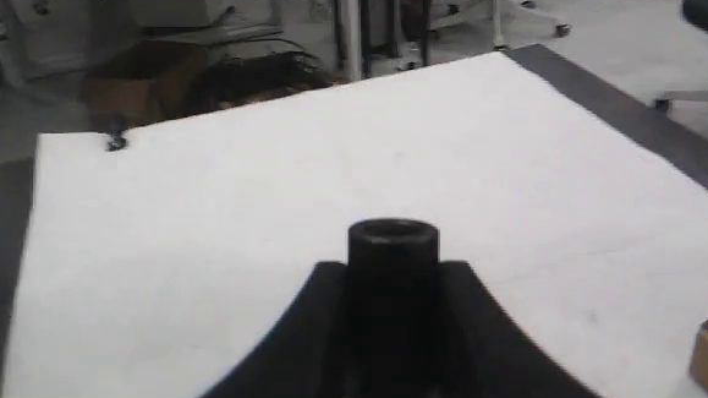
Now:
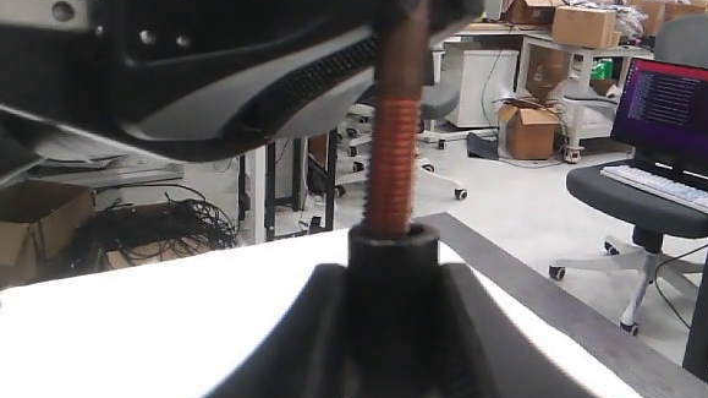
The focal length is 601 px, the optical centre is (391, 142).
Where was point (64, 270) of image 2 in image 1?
hidden
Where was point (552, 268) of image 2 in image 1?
[658, 101]
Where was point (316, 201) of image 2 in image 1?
[411, 47]
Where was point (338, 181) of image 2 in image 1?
[432, 26]
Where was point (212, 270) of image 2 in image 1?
[307, 107]
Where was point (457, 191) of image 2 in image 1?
[559, 27]
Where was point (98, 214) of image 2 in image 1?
[210, 69]
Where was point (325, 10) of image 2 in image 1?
moved
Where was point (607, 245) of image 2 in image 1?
out of view
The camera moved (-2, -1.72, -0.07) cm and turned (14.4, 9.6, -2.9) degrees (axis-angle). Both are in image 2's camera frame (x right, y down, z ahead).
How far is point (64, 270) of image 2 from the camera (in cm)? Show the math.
Same point in image 1: hidden, so can't triangulate
Depth by eye: about 189.0 cm
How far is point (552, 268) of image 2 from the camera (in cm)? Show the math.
Same point in image 1: (658, 101)
Lens distortion: small
With the camera's turn undone = (658, 101) rotated by (-14.4, -9.6, 2.9) degrees = (546, 262)
Disparity in x = 546 - 552 = -6 px, too small to triangulate
Depth by eye: about 223.3 cm
